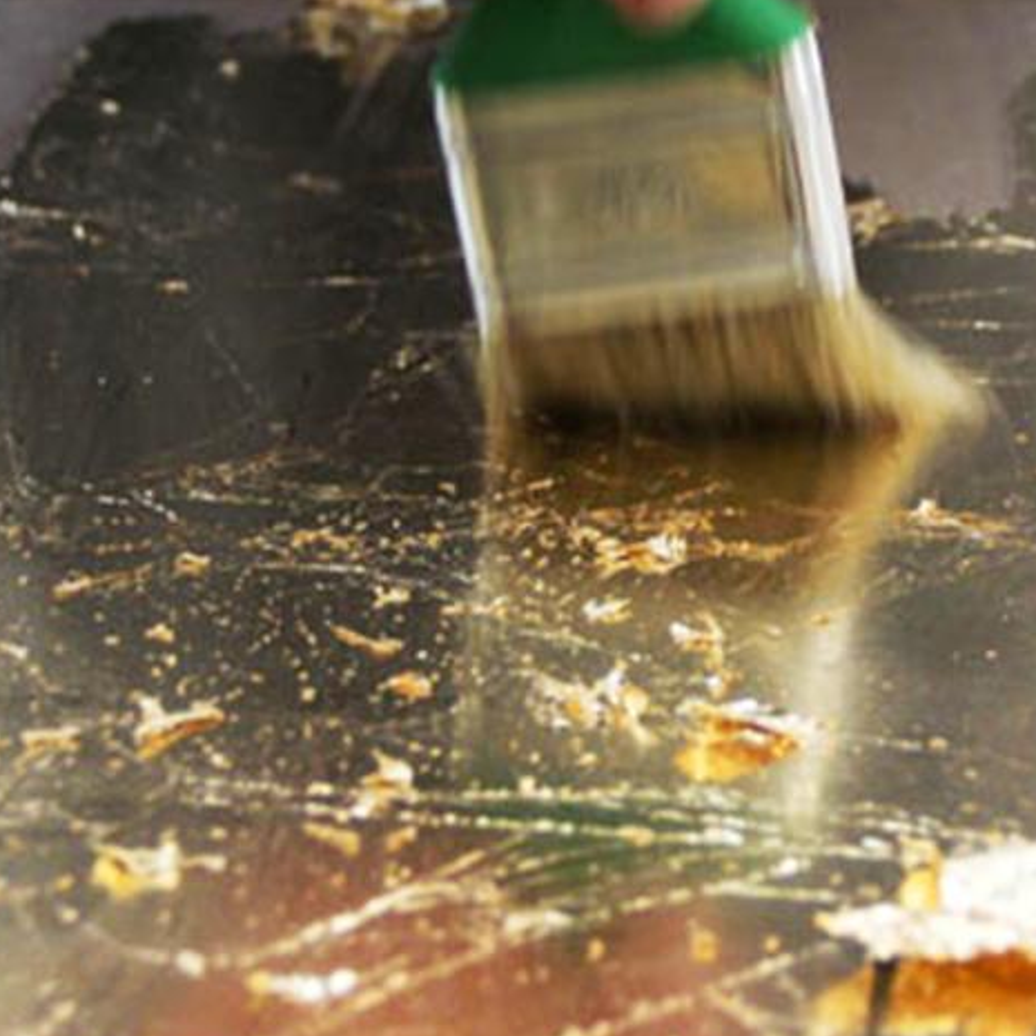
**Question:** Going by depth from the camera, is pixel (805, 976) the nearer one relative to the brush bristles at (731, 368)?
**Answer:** Yes

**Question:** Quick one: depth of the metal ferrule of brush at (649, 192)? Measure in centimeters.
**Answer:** Roughly 49.7 centimeters

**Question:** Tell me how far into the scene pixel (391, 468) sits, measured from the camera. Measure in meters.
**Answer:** Roughly 0.507 meters

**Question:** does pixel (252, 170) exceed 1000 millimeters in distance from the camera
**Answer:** No

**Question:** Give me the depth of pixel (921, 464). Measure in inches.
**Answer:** Roughly 20.0 inches

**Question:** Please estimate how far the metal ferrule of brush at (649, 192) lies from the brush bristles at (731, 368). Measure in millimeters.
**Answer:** Roughly 27 millimeters

